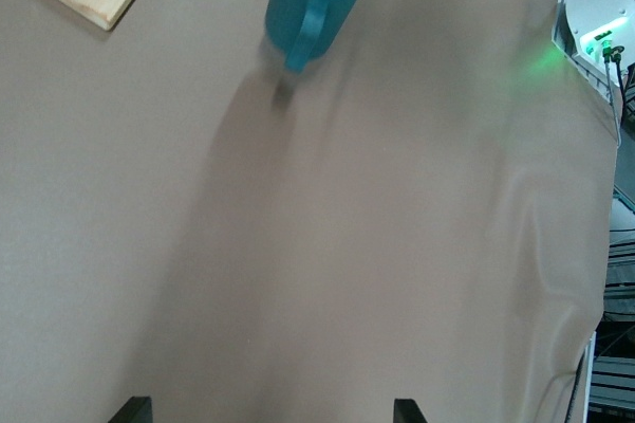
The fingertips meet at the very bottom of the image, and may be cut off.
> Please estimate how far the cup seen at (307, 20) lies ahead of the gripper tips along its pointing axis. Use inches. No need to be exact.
10 in in the pointing direction.
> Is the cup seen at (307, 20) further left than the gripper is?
No.
